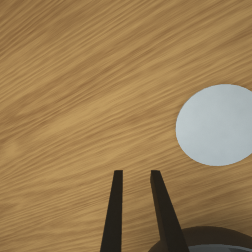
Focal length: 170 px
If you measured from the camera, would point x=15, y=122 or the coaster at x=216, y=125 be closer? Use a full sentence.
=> Between point x=15, y=122 and the coaster at x=216, y=125, the one closer to the camera is the coaster at x=216, y=125.
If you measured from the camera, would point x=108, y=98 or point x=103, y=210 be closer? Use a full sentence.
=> Between point x=108, y=98 and point x=103, y=210, the one closer to the camera is point x=108, y=98.
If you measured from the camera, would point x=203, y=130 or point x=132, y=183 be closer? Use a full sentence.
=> Between point x=203, y=130 and point x=132, y=183, the one closer to the camera is point x=203, y=130.
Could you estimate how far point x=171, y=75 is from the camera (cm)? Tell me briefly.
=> Point x=171, y=75 has a depth from the camera of 18.1 cm.
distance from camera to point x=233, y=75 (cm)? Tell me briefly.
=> Point x=233, y=75 appears at a camera distance of 17.2 cm.
